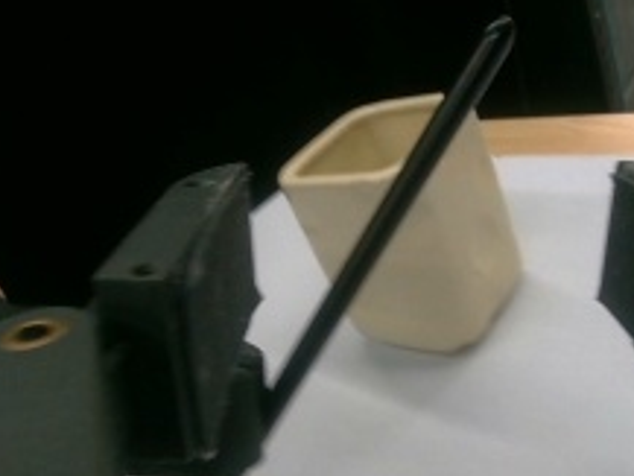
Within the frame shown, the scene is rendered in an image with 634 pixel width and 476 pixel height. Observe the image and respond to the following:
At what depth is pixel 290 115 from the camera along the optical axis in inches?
57.02

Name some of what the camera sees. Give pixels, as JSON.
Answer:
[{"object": "cup", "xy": [410, 220]}]

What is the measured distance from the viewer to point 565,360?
28.0cm

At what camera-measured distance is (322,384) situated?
1.115ft

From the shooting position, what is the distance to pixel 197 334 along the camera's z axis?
84mm

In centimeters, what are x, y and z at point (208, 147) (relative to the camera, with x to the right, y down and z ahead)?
(-21.0, -18.1, 129.2)

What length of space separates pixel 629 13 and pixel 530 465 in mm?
1679

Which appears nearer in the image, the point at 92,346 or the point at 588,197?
the point at 92,346

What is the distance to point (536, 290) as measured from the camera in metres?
0.329

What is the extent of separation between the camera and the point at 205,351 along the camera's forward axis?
3.42 inches

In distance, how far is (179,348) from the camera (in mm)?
81

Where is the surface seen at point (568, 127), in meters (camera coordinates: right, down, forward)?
(0.213, -0.094, 0.517)

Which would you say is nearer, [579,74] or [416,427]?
[416,427]

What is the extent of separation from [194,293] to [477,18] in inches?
56.60

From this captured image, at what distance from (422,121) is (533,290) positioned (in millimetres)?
108

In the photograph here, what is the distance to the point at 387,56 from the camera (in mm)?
1516

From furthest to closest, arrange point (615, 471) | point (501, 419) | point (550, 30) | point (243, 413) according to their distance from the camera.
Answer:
point (550, 30) > point (501, 419) > point (615, 471) > point (243, 413)

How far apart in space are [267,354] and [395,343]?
8.9 centimetres
